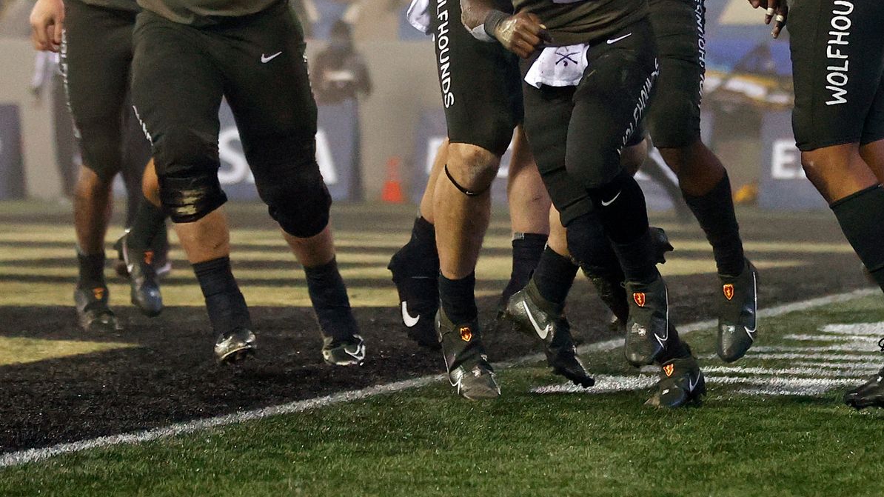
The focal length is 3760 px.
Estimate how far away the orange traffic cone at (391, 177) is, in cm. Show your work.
Endpoints: (392, 156), (392, 203)
Physical span ≈ 34.4 cm
Apparent span = 203 - 156 = 47 px
Distance = focal length × physical span / apparent span = 3760 × 34.4 / 47 = 2752.0 cm
